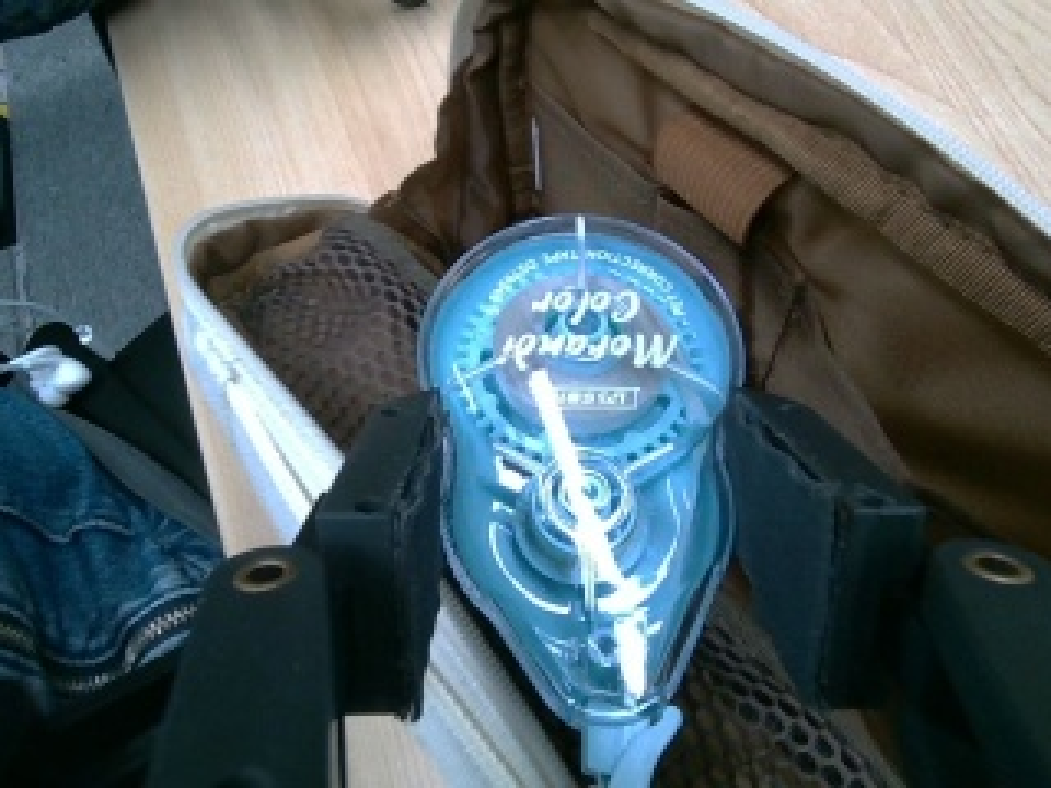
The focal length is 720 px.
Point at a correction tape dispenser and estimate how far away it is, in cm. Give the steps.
Position in the image: (579, 352)
Edge pixels: (581, 218), (581, 727)
Span in pixels = 727 − 218 = 509 px
Physical span ≈ 7.4 cm
Depth = focal length × physical span ÷ span in pixels = 720 × 7.4 ÷ 509 = 10.5 cm
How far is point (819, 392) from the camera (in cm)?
15.1
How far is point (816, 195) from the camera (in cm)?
12.0
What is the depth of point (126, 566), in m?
0.25
